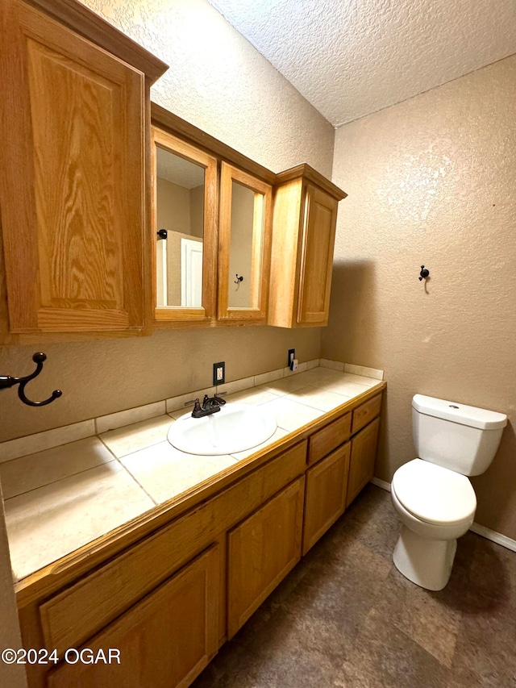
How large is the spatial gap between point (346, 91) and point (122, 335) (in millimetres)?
2018

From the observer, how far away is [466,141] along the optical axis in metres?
1.51

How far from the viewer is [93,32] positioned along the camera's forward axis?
0.66m

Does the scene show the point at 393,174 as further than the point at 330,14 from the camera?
Yes

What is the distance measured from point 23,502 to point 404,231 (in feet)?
7.23

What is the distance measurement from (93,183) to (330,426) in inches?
52.4

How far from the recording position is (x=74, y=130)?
2.17 ft

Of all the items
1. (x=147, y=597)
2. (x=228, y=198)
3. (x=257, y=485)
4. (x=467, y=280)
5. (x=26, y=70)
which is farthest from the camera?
(x=467, y=280)

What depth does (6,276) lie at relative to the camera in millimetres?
598

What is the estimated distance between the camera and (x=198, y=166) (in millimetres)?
1123

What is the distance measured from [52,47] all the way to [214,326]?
0.92 metres

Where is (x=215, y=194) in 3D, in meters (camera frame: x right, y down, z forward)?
(-0.18, -0.65, 1.18)

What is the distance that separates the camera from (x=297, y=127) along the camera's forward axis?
173cm

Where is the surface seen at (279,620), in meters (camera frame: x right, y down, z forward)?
(0.09, 1.19, 1.17)

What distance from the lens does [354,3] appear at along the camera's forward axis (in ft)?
3.95

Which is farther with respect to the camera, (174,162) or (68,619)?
(174,162)

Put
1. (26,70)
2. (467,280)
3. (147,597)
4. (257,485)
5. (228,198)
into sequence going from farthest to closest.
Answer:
(467,280) > (228,198) > (257,485) > (147,597) > (26,70)

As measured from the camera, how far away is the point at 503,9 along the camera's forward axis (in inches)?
46.5

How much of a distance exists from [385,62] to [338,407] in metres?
1.88

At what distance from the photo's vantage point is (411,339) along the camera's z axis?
1788mm

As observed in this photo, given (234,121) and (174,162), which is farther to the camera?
(234,121)

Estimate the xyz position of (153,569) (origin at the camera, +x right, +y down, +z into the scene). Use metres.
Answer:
(-0.28, 0.60, 0.72)

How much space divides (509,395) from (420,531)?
90cm
